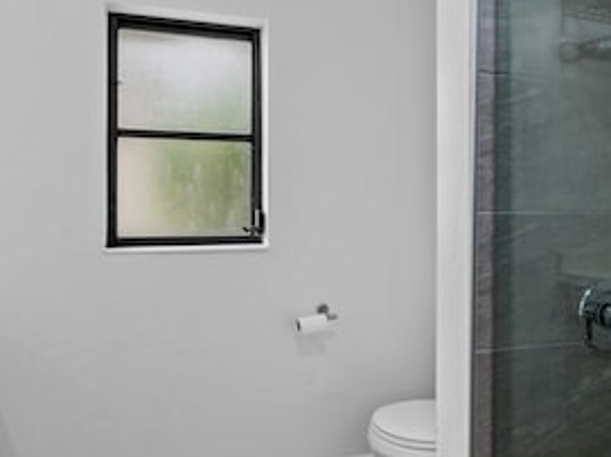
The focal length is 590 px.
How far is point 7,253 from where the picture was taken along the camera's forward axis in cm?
201

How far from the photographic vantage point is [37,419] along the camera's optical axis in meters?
2.05

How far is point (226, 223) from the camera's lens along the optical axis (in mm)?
2422

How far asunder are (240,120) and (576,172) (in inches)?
57.5

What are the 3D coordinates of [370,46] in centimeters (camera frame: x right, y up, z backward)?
(27, 78, -250)

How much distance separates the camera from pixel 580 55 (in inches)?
51.1

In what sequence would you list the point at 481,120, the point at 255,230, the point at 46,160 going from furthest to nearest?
the point at 255,230 → the point at 46,160 → the point at 481,120

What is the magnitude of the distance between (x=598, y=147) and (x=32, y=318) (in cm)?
184

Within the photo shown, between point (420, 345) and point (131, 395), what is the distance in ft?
4.07

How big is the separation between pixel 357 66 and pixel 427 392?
1.46 metres

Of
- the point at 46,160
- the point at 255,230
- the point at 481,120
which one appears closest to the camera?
the point at 481,120

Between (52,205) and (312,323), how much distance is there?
108cm

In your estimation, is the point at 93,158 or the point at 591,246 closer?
the point at 591,246

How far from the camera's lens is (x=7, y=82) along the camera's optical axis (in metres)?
1.99

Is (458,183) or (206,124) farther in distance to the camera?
(206,124)

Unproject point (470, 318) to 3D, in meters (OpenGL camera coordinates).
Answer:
(0.35, -0.20, -1.30)

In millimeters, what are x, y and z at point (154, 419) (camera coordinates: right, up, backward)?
(-581, -728, -2204)

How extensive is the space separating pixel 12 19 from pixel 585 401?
6.86 ft

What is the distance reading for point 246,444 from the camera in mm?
2332

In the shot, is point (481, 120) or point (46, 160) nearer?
point (481, 120)

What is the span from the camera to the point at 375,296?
254 cm

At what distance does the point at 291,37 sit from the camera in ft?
7.77

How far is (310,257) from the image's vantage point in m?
2.42
